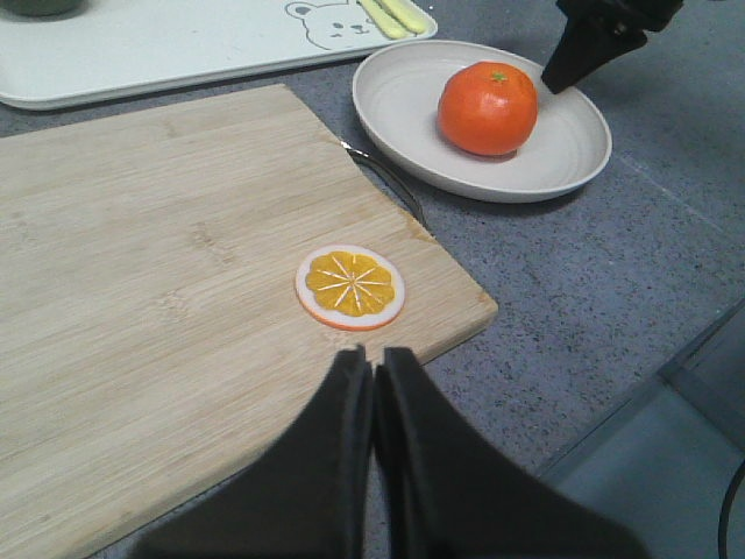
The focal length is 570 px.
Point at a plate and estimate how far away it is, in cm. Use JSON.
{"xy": [399, 80], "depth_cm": 47.9}
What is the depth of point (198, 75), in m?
0.419
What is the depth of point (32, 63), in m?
0.408
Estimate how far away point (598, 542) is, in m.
0.059
